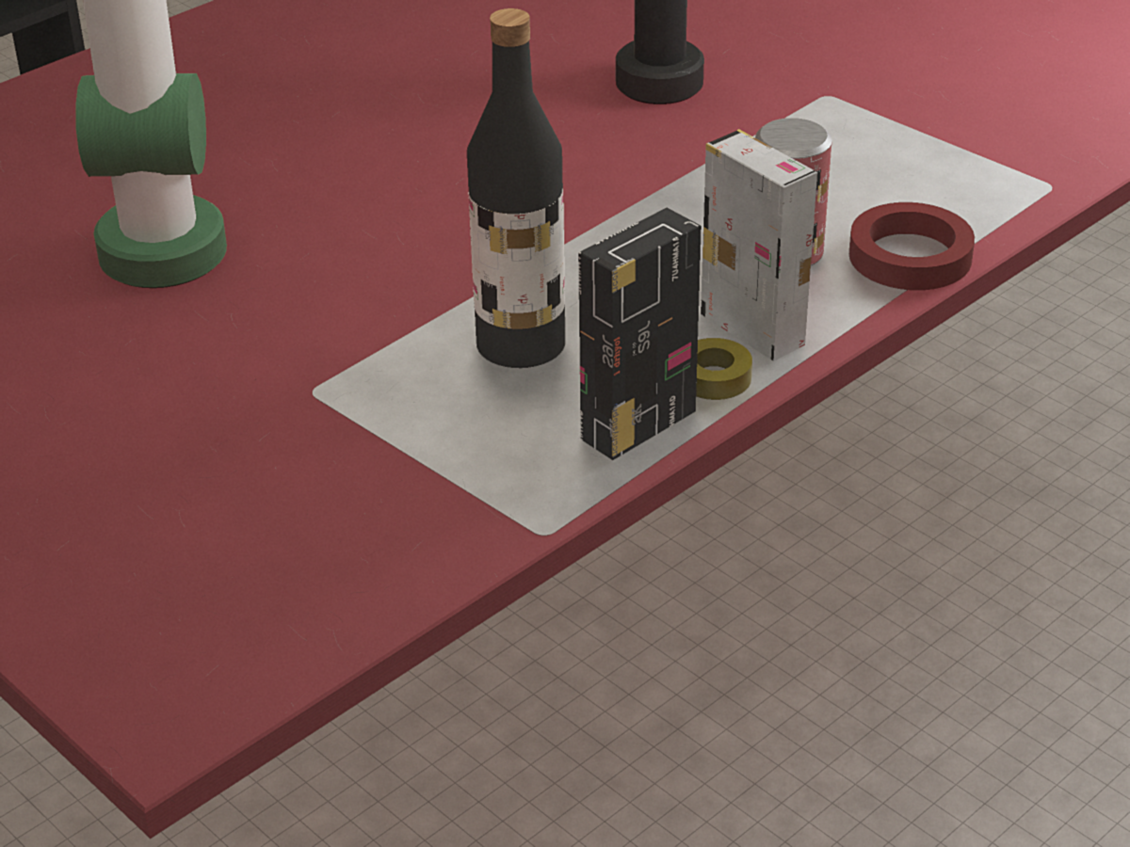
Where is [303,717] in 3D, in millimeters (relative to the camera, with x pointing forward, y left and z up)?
(1383, 178, -201)

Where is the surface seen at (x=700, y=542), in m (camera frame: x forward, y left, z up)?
(2.885, -0.193, -0.170)

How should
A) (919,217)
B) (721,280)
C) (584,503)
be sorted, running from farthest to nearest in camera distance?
(919,217) > (721,280) > (584,503)

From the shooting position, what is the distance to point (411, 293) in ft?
5.85

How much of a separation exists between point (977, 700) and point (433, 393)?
1.22m

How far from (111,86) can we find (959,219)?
2.465 feet

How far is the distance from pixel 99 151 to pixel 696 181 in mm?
560

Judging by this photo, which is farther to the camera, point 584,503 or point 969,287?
point 969,287

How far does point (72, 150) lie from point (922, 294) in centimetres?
84.2

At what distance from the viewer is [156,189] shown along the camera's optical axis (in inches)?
69.26

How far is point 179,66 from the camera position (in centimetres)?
213.1

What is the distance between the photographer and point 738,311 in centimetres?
170.1

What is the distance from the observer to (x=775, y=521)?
291.9 cm

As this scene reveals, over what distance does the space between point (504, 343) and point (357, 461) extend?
0.557 ft

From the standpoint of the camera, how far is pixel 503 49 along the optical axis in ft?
5.04

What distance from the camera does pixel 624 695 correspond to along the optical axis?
8.680 feet

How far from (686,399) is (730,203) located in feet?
0.55

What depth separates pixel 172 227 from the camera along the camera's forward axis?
1.79 metres

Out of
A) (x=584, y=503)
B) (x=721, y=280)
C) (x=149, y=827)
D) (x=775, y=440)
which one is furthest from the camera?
(x=775, y=440)

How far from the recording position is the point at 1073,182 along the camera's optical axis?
1917 mm

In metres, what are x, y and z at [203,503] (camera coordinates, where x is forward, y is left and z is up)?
(1.555, 0.277, -0.062)

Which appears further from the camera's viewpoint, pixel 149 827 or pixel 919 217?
pixel 919 217

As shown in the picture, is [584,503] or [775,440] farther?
[775,440]
